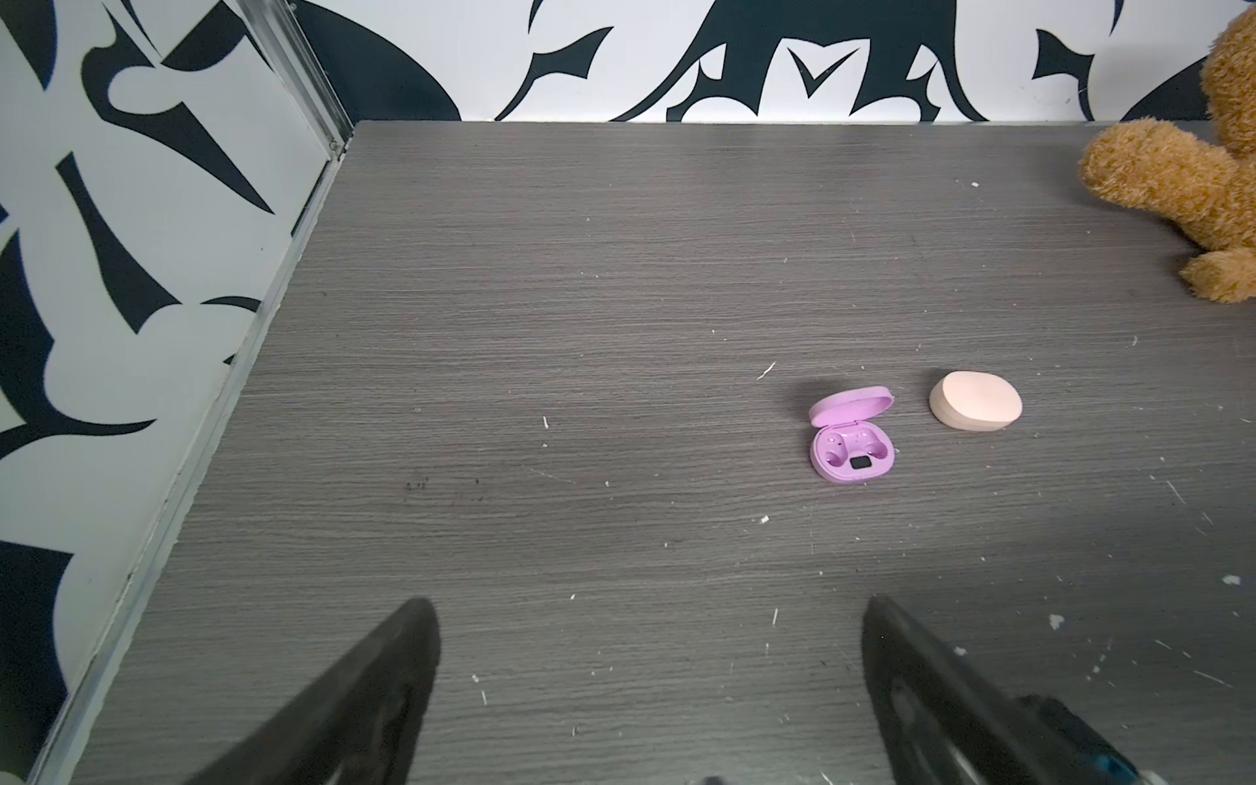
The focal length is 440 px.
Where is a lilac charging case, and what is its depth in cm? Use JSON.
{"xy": [852, 451], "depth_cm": 32.4}
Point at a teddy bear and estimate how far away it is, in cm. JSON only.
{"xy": [1149, 167], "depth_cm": 42.3}
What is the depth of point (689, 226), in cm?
46.0
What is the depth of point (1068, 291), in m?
0.426
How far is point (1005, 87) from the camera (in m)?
0.569
